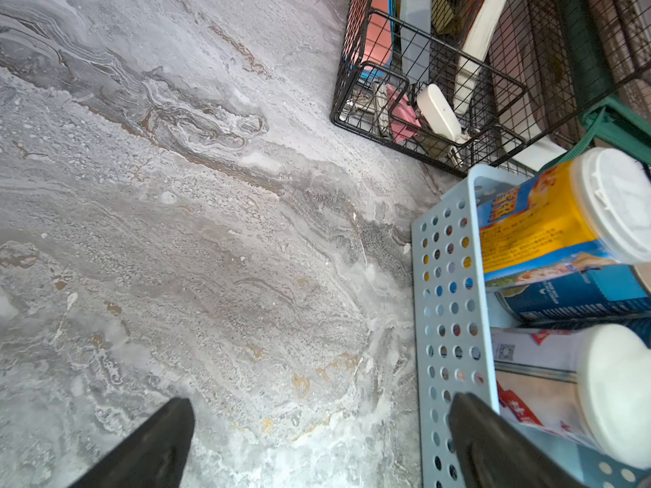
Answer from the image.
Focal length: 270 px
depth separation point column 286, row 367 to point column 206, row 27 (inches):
2.3
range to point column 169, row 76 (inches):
9.2
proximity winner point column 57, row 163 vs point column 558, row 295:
point column 57, row 163
